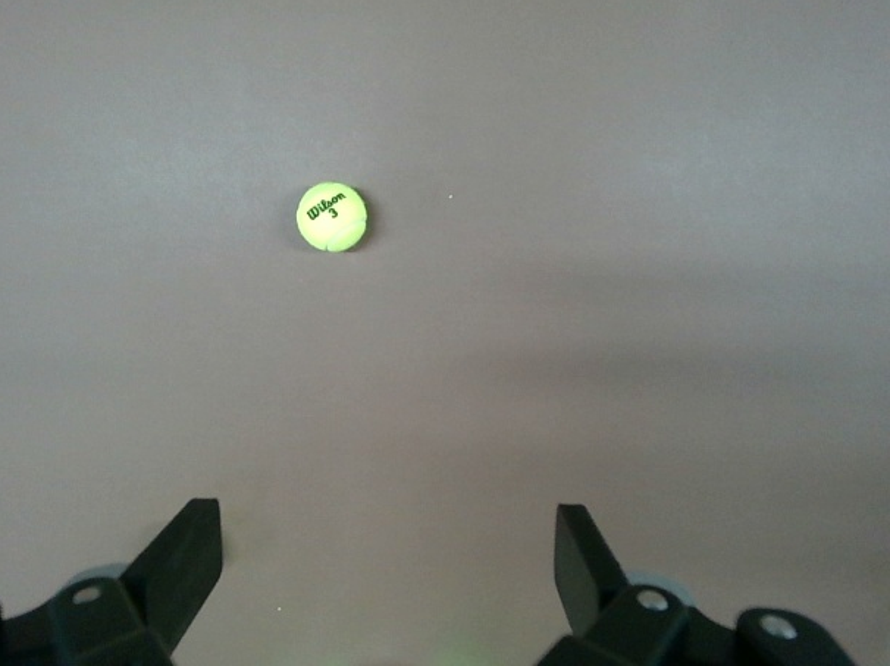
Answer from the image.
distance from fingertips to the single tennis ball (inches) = 16.6
